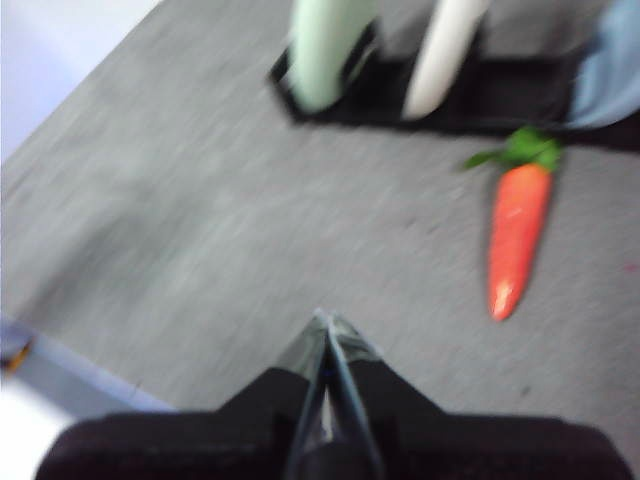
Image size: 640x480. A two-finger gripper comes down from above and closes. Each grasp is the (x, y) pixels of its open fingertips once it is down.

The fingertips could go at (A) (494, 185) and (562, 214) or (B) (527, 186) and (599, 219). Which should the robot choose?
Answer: A

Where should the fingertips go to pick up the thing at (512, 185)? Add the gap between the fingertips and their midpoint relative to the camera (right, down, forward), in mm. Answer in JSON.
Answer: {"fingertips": [[481, 228], [560, 217]], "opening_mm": 65, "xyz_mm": [168, -14, 397]}

